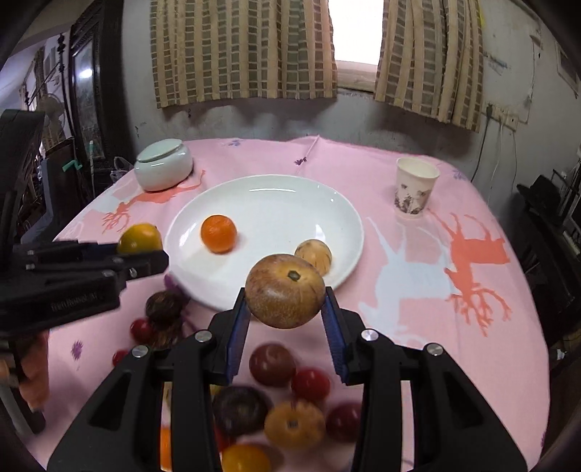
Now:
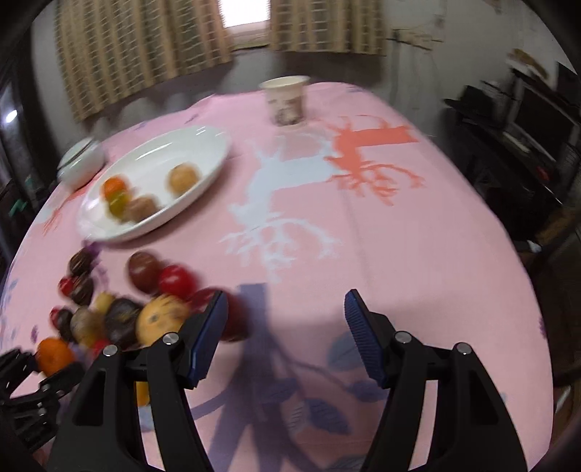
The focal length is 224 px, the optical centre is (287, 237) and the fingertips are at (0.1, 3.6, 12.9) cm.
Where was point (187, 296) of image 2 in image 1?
[322, 406]
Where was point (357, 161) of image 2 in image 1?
[469, 281]
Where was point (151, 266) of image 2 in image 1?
[284, 363]
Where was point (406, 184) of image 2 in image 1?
[499, 315]
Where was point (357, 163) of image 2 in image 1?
[469, 284]
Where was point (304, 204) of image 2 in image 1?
[427, 323]
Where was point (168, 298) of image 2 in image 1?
[309, 408]
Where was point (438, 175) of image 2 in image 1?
[520, 306]
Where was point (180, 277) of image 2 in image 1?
[319, 385]
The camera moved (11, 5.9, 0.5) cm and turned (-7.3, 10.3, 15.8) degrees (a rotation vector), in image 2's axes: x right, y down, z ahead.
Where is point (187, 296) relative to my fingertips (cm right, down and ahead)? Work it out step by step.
Same point in image 1: (322, 406)
Lens distortion: too large to triangulate
Depth by eye ~ 15.9 cm
Right of the camera ~ -7.9 cm
Down from the camera ~ 4.7 cm
Offset = (right, down, depth) - fingertips = (-7.9, 4.7, 15.9) - (0.1, 3.6, 12.9) = (-8.0, 1.1, 3.0) cm
Between the fingers? no
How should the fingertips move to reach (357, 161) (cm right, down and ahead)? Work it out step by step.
Same point in image 1: (469, 281)
Lens distortion: too large to triangulate
Depth by eye ~ 25.2 cm
Right of the camera ~ 8.5 cm
Down from the camera ~ -9.3 cm
Offset = (right, down, depth) - fingertips = (8.5, -9.3, 25.2) - (0.1, 3.6, 12.9) = (8.4, -12.9, 12.3) cm
Between the fingers? no
